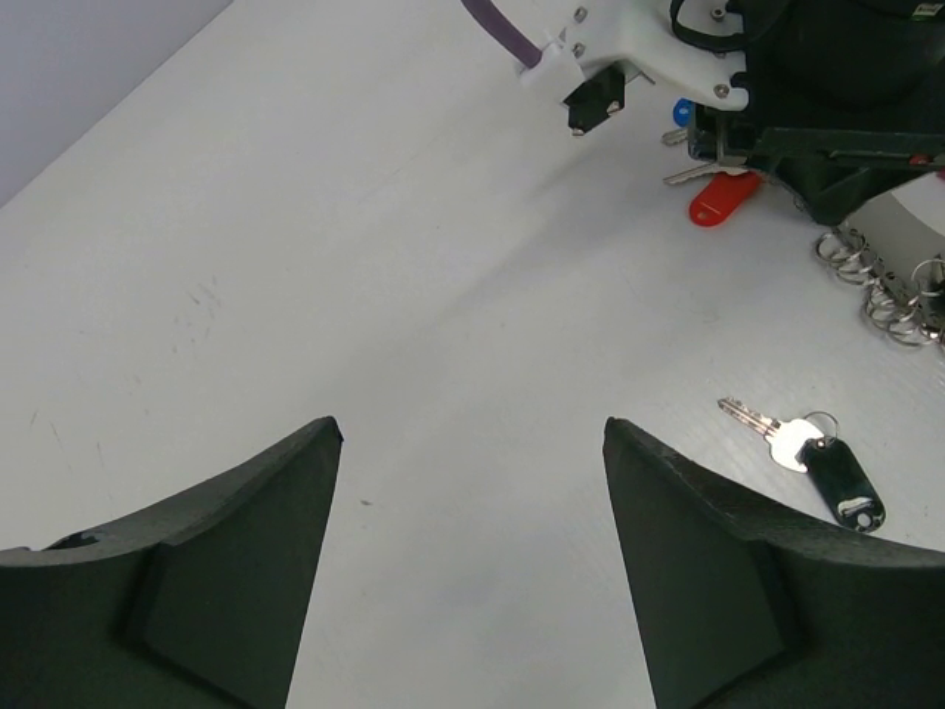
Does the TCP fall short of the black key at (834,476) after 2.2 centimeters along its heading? yes
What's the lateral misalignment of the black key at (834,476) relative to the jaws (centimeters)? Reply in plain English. The lateral shift required before the jaws line up with the black key at (834,476) is 17.5 centimeters right.
